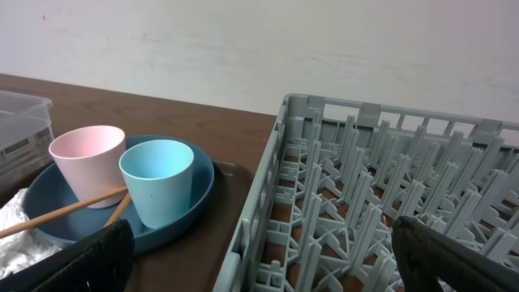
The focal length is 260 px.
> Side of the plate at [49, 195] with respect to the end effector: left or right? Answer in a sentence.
Compared with the jaws, the plate at [49, 195] is off to the left.
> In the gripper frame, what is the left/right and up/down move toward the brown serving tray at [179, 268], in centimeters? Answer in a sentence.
In gripper coordinates, pointing the fingers straight at the brown serving tray at [179, 268] calls for a shift of 8.0 cm left and 15.5 cm down.
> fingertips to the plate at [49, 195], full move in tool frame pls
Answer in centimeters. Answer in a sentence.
In the end effector's frame, the offset from the fingertips to the plate at [49, 195] is 23.9 cm left, 10.6 cm down and 17.4 cm forward.
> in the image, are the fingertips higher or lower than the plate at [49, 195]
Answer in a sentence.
The fingertips are lower in the image.
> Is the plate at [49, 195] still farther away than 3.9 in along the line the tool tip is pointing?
Yes
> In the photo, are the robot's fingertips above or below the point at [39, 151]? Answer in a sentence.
In the photo, the robot's fingertips are below the point at [39, 151].
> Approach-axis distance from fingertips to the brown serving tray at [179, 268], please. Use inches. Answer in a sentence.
In the pointing direction, the distance still to close between the jaws and the brown serving tray at [179, 268] is 4.7 in.
